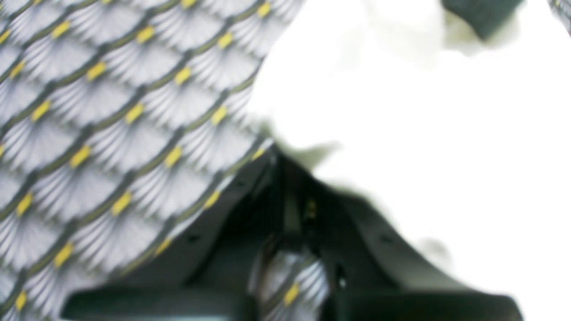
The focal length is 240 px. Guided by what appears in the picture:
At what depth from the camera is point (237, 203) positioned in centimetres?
7.7

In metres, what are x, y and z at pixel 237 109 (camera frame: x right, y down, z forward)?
(-0.025, -0.026, 0.115)

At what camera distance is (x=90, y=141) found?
0.105 meters

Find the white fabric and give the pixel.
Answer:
(424, 134)

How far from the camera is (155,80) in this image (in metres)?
0.113

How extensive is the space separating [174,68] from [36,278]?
10.4 centimetres

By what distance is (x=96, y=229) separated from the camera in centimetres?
10.0

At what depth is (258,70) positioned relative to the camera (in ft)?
0.392

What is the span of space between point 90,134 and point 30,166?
0.026 metres

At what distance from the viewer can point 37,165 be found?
3.96 inches

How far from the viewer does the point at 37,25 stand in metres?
0.109

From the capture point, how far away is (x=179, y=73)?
11.4 cm

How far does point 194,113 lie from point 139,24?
0.172ft

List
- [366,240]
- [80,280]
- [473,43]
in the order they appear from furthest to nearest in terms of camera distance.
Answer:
[473,43]
[80,280]
[366,240]

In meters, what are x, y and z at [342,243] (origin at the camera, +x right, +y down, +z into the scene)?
(0.016, 0.025, 0.076)

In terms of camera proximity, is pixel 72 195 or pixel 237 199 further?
pixel 72 195

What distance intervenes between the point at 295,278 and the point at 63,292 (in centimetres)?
9.3

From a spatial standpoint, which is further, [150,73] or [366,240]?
[150,73]
